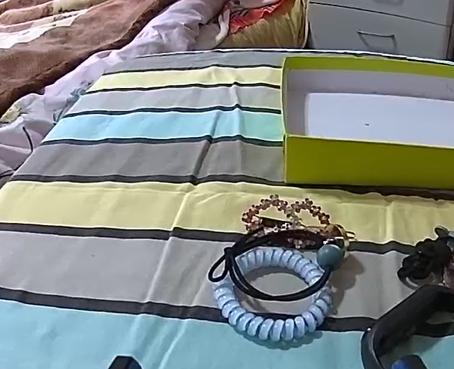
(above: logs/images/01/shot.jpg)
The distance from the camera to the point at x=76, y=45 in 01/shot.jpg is 80.2 cm.
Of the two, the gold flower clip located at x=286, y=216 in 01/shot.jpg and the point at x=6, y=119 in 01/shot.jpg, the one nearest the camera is the gold flower clip located at x=286, y=216 in 01/shot.jpg.
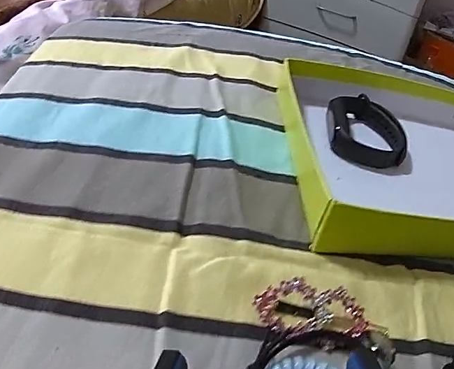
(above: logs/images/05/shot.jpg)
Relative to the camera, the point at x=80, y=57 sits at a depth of 32.9 cm.
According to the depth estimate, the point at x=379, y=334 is 16.8 cm from the camera.
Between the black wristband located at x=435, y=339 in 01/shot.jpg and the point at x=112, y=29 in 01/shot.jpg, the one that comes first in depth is the black wristband located at x=435, y=339 in 01/shot.jpg.
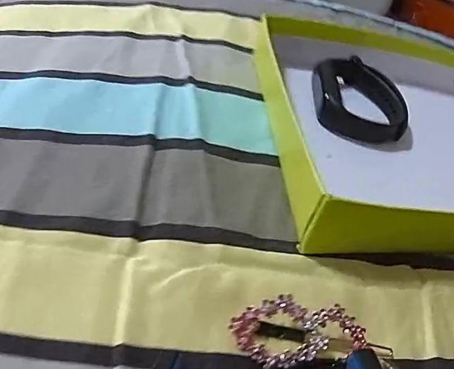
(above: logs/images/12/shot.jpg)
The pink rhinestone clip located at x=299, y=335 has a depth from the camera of 14.3 cm.
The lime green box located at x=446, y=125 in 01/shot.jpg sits 31.9 cm from the camera.
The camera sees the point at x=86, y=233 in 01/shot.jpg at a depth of 24.5 cm.
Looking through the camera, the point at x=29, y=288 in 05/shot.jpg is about 17.1 cm away.
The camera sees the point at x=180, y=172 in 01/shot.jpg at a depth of 28.5 cm.
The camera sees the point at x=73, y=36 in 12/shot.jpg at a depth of 26.1 cm.
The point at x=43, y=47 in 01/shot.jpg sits 77.8 cm from the camera.
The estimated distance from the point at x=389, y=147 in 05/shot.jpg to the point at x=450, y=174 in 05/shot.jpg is 4.9 cm.
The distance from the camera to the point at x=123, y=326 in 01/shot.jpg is 18.8 cm.
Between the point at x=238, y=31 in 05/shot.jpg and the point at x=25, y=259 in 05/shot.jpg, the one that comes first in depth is the point at x=25, y=259 in 05/shot.jpg.
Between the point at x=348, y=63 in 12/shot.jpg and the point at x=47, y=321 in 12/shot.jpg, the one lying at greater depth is the point at x=348, y=63 in 12/shot.jpg.
